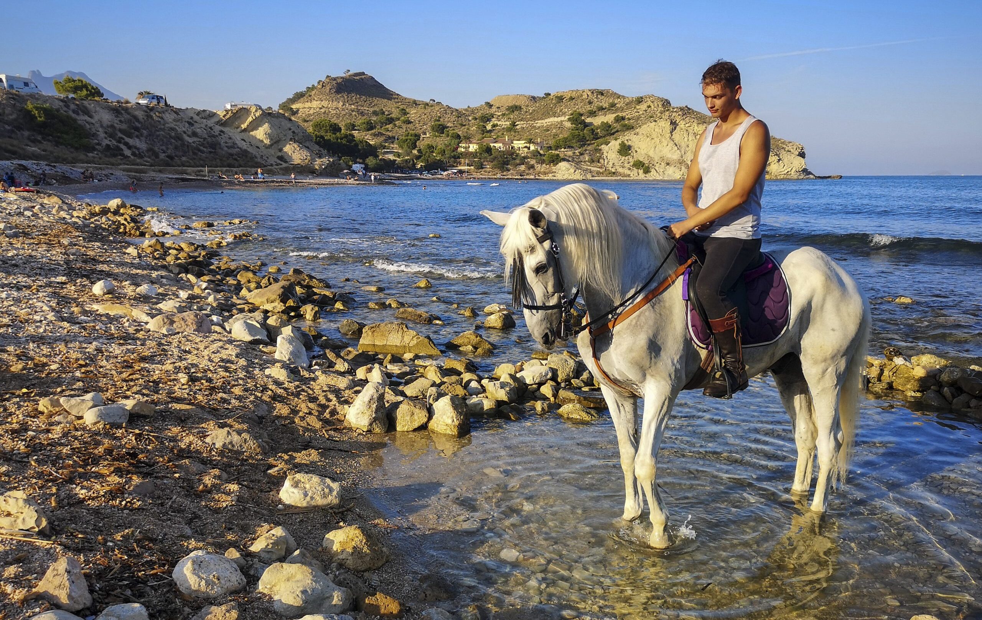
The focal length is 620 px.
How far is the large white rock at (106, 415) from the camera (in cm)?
512.5
